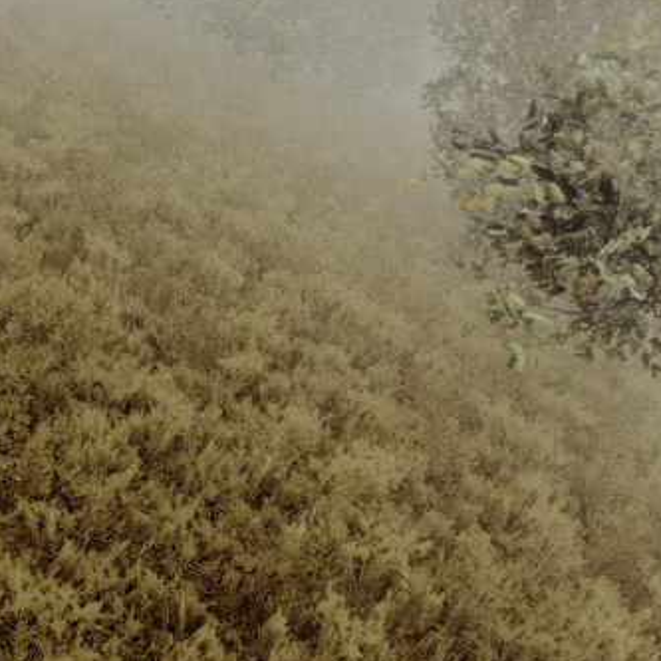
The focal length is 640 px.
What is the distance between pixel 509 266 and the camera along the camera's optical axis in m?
11.7

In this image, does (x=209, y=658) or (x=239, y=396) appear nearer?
(x=209, y=658)

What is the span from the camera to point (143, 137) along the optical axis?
11362 millimetres

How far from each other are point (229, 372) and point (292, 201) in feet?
19.2

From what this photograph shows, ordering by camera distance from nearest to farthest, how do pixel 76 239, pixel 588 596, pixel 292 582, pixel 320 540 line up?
1. pixel 292 582
2. pixel 320 540
3. pixel 588 596
4. pixel 76 239

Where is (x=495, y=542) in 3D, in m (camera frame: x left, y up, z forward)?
(-1.38, -1.83, 5.48)

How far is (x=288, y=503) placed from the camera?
4788 mm

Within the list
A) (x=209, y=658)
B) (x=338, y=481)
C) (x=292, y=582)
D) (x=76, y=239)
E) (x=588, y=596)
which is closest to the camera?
(x=209, y=658)

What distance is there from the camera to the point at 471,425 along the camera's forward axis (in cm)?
726

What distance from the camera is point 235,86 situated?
2130cm

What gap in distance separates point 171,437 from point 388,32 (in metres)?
25.9

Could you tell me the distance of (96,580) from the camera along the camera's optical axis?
326 cm

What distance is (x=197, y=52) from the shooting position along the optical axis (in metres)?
24.9

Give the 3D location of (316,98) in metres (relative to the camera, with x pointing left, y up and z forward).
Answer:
(0.69, 9.52, 27.00)

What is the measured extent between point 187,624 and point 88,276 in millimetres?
3769

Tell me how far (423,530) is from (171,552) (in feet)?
6.42

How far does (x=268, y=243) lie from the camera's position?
847 cm

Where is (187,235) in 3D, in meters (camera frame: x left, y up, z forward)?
(1.92, 1.25, 8.37)

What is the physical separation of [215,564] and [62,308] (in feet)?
8.61

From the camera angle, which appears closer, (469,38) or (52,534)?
(52,534)

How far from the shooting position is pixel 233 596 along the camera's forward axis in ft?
11.6

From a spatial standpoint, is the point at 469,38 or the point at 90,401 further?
the point at 469,38

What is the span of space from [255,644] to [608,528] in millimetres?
3710
